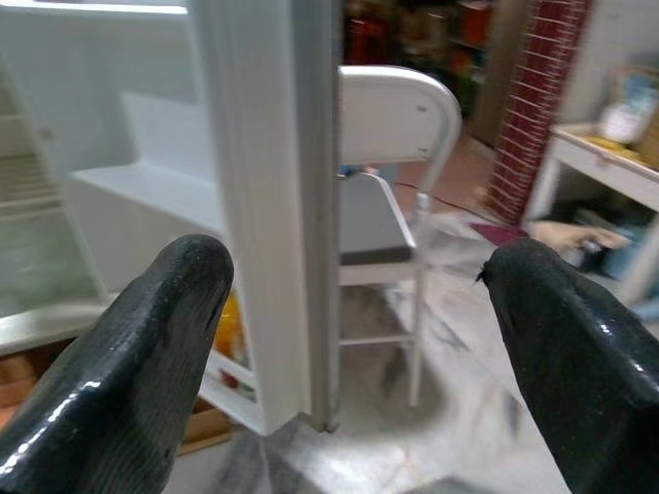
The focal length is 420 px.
Q: Distance of the white chair located at [373, 221] relative to point [171, 291]? In cm, please.
A: 81.6 centimeters
Q: How far away from the viewer does point [182, 255] sit? In cm, please.
A: 8.4 centimeters
Q: From where this photo was taken, how far away is the white chair located at [373, 221]? In cm, please.
A: 87.7 centimeters
Q: Estimate the distance from the camera to point [587, 316]. In cm, please.
A: 6.6 centimeters
Q: Report the depth value at point [211, 284]. In cm, please.
A: 8.9 centimeters
Q: Compute the depth of point [171, 291] in camera coordinates. In cm, please.
A: 7.2 centimeters
Q: How far from the camera would you say point [448, 369] is? In cm, please.
A: 104.8 centimeters
Q: Could you check if point [623, 330] is closer to the camera than 9 centimeters? (Y/N)
A: Y
